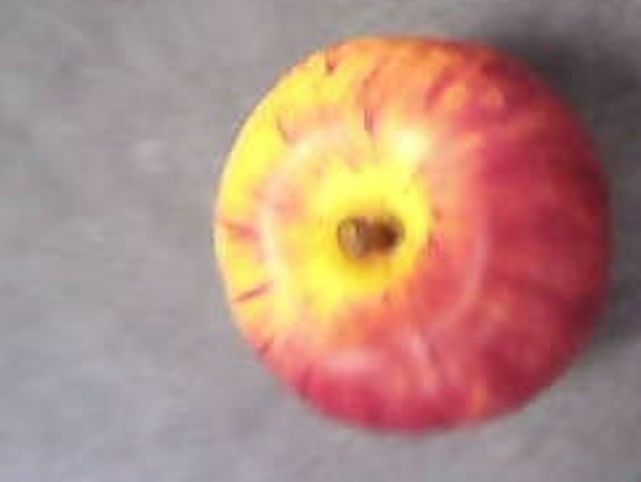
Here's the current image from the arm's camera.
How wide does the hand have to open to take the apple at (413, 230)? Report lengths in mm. ~69 millimeters
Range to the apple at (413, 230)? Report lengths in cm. ~20.0 centimeters
